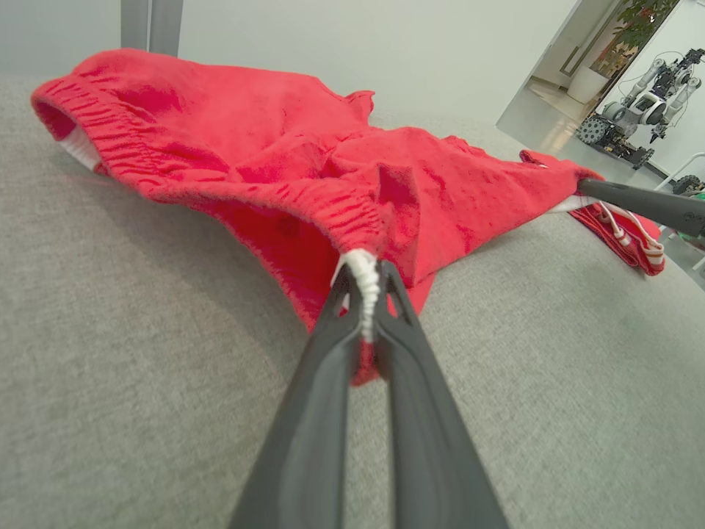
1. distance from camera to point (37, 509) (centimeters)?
Approximately 8.6 centimeters.
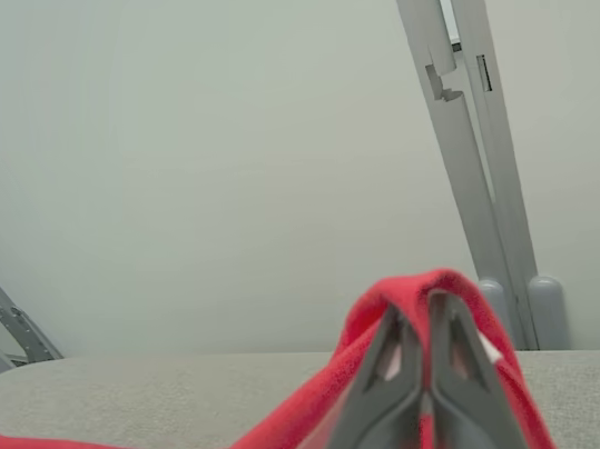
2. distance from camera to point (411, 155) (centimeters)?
Approximately 59.9 centimeters.
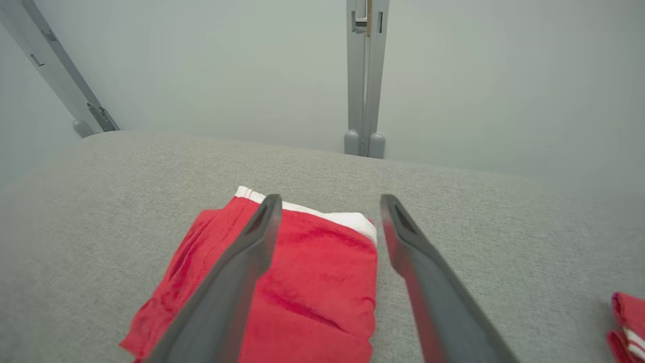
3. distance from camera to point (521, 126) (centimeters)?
Approximately 50.9 centimeters.
